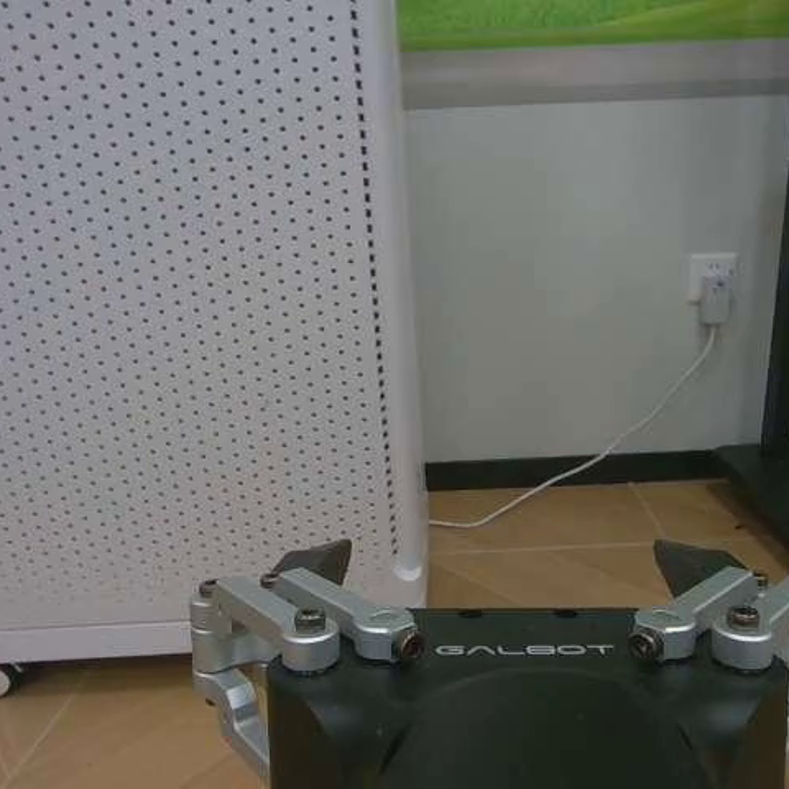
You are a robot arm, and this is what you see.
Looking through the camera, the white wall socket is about 114.1 cm away.
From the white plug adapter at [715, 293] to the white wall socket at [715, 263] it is 5.5 cm.
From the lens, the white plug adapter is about 113.1 cm away.
